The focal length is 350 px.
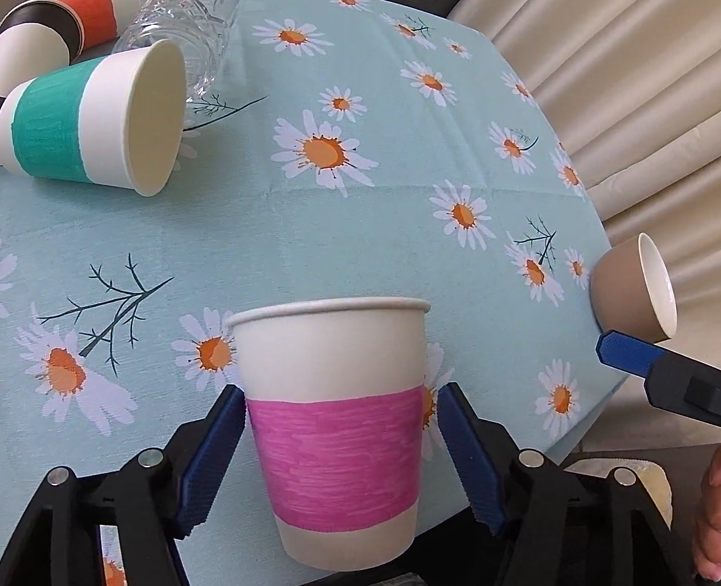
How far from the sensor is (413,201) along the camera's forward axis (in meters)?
0.22

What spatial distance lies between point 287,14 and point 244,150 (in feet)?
0.62

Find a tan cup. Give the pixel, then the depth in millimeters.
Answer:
(633, 292), 220 millimeters

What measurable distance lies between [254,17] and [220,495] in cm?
34.9

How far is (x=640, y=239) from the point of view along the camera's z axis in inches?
8.95

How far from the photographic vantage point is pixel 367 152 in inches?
8.52

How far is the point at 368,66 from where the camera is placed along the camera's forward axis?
252 millimetres

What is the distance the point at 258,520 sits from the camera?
0.414 feet

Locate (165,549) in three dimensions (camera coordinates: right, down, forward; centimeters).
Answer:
(-3.5, 4.7, 4.3)

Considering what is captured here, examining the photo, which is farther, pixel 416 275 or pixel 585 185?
pixel 585 185

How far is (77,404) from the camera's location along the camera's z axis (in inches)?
4.29

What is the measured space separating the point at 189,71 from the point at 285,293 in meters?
0.13

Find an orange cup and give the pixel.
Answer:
[99,0]

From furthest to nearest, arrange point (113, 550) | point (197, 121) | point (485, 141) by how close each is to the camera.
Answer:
point (485, 141), point (197, 121), point (113, 550)

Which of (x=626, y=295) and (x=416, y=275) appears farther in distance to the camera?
(x=626, y=295)

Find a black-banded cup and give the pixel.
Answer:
(25, 50)

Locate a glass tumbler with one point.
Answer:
(186, 28)

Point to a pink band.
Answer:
(338, 427)

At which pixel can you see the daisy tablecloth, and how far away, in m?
(287, 219), 0.178 m

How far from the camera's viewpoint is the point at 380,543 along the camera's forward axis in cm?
9.4

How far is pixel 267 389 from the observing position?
9.6 cm

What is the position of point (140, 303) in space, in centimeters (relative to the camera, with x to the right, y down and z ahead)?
(-10.0, 0.4, 13.5)

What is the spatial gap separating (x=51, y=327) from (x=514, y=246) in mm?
297
